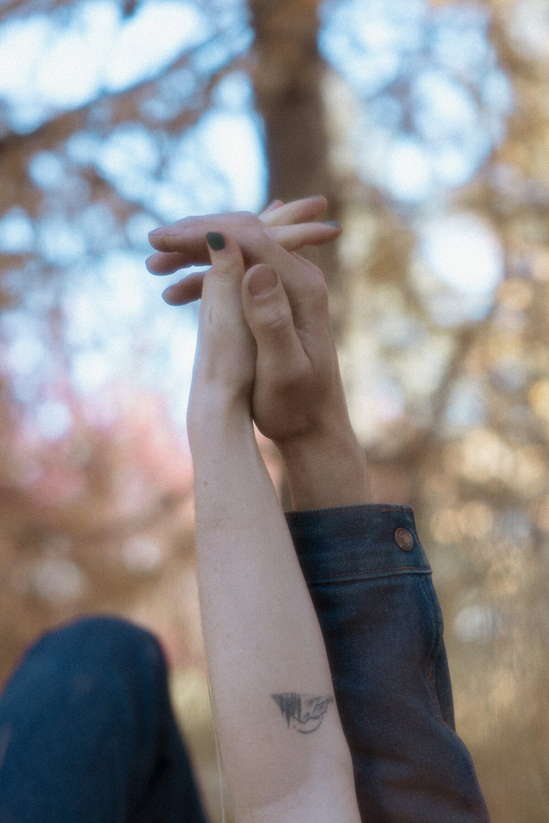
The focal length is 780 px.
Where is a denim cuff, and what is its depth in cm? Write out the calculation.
Pixel: (356, 543)
Endpoints: (292, 538), (421, 545)
Span in pixels = sqrt((421 - 292)^2 + (545 - 538)^2) = 129 px
Actual span: about 9.0 cm
Depth = focal length * actual span / span in pixels = 780 * 9.0 / 129 = 54.4 cm
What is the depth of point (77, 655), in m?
0.479
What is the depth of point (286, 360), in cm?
53.7
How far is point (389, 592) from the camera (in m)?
0.535
